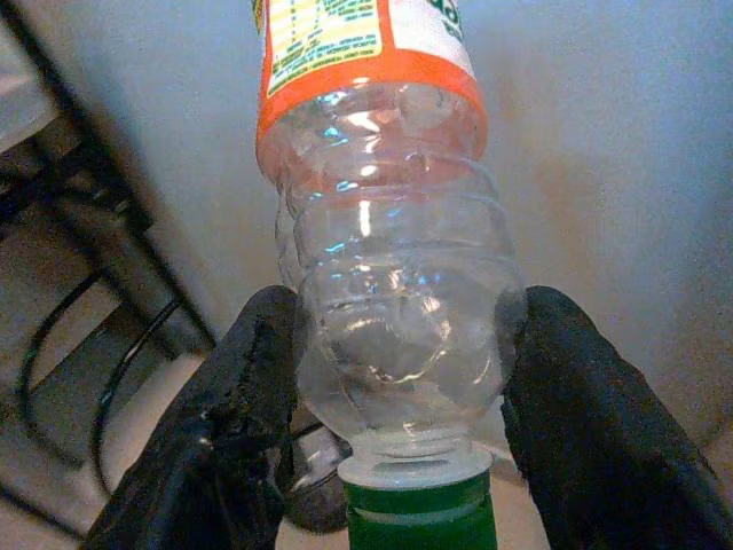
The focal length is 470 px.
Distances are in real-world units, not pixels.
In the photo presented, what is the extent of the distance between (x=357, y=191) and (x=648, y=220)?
1.095ft

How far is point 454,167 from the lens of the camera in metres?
0.10

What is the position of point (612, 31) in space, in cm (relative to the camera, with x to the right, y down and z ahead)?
(14.5, -14.1, 27.2)

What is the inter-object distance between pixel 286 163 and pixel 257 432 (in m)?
0.06

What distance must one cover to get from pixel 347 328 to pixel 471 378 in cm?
2.4

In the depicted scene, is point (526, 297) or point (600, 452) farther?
point (526, 297)

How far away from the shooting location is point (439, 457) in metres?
0.08

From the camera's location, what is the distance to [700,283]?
0.36 m

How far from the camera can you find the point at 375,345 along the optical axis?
8.2 cm

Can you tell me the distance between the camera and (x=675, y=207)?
332mm

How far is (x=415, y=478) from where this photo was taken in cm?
7.8

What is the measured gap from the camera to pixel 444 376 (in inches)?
3.23

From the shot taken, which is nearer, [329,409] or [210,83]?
[329,409]

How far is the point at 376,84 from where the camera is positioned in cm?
9.6

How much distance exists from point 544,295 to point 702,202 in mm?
307

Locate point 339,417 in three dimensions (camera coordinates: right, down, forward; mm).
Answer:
(-5, 28, 87)

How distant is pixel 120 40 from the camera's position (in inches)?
18.69

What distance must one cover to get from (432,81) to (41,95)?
1.797 ft

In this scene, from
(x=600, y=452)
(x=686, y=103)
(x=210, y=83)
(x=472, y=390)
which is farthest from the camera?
(x=210, y=83)

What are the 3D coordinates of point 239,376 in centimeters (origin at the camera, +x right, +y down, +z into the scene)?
(-1.9, 1.6, 6.9)

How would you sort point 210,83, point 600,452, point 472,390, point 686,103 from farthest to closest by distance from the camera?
point 210,83 > point 686,103 > point 472,390 > point 600,452

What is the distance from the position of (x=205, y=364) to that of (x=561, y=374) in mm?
56
